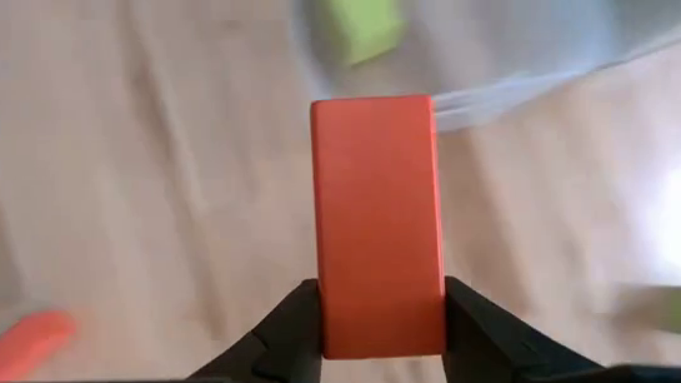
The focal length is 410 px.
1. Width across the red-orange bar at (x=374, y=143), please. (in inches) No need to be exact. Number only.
1
